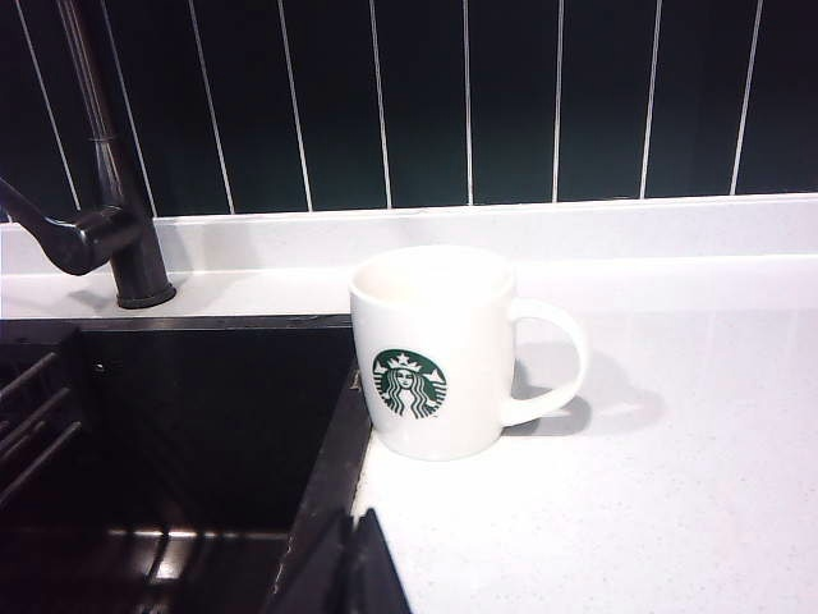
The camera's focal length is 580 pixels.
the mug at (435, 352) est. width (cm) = 11
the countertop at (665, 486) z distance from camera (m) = 0.28
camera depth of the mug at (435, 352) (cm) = 27
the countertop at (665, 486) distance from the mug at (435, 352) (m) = 0.13
